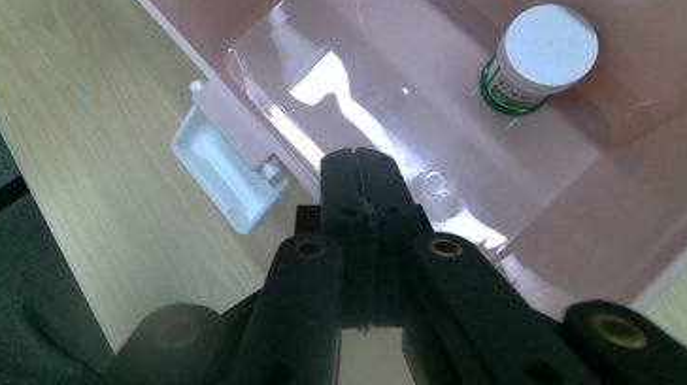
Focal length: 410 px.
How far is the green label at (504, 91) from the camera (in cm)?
22.9
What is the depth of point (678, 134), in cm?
17.0
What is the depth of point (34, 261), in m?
0.330
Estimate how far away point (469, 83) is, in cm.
24.6
